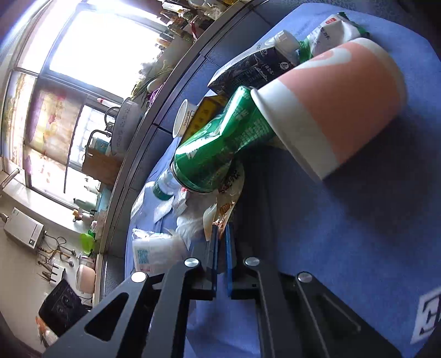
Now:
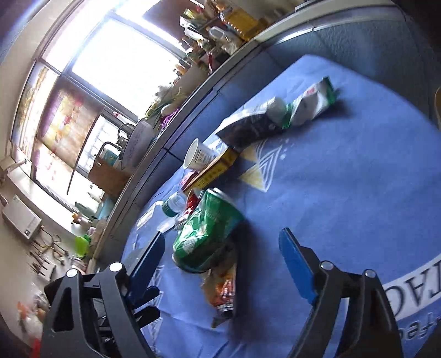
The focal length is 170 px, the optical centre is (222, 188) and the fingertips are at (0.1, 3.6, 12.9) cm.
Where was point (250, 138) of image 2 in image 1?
[256, 85]
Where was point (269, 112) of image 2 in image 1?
[278, 46]
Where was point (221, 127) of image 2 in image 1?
[215, 77]
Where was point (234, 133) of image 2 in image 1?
[234, 81]
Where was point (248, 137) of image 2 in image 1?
[253, 83]
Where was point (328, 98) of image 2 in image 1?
[357, 28]
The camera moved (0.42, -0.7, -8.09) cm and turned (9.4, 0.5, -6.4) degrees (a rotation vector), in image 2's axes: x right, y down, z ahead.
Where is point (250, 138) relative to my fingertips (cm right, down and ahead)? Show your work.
Match in image 1: (256, 85)
Lens distortion: too large to triangulate
Depth ≈ 28.8 cm
Right of the camera ≈ 5.0 cm
Down from the camera ≈ -8.9 cm
From the fingertips = (right, down, depth) − fingertips = (5.0, -8.9, 28.8) − (0.1, 3.6, 12.9) = (4.9, -12.5, 15.9) cm
Is that point where the fingertips would close? no
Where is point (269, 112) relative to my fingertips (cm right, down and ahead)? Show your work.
Match in image 1: (278, 46)
Lens distortion: too large to triangulate
Depth ≈ 23.0 cm
Right of the camera ≈ 7.0 cm
Down from the camera ≈ -11.5 cm
From the fingertips = (right, down, depth) − fingertips = (7.0, -11.5, 23.0) − (0.1, 3.6, 12.9) = (6.9, -15.1, 10.1) cm
Is that point where the fingertips would close? no
